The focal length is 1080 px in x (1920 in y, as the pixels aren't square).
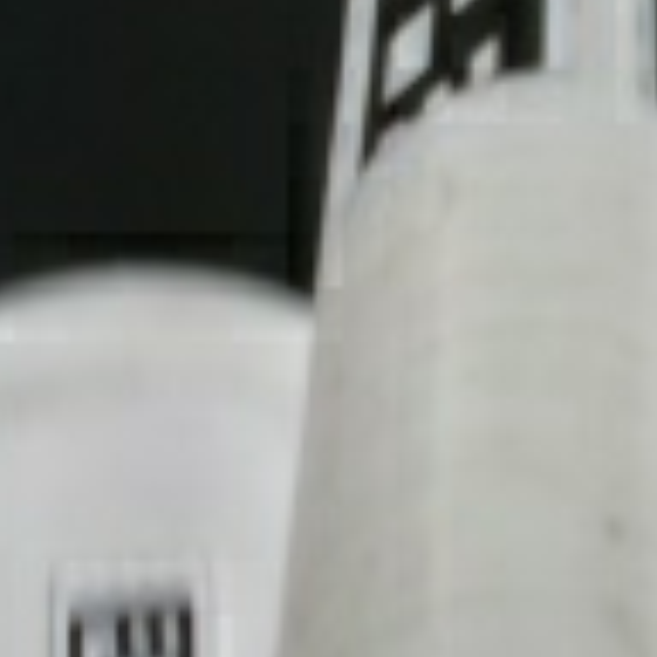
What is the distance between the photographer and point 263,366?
0.608ft

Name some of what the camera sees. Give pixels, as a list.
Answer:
- leg [544,455]

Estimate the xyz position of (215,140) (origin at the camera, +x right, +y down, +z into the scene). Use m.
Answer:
(-0.021, -0.019, 0.204)

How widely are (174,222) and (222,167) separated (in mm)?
11

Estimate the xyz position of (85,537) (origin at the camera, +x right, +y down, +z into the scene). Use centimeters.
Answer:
(-4.0, 1.9, 18.4)

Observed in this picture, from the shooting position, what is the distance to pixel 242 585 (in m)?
0.18

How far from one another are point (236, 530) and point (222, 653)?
0.039ft

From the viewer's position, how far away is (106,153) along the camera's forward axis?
20.2cm

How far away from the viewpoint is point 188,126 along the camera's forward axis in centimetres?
20.4

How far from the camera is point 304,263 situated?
0.20m

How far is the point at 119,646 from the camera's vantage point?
182 millimetres

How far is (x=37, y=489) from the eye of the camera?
0.607ft

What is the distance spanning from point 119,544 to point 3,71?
0.181 ft

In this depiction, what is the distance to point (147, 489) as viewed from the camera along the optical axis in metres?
0.19

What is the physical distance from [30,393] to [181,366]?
24 mm
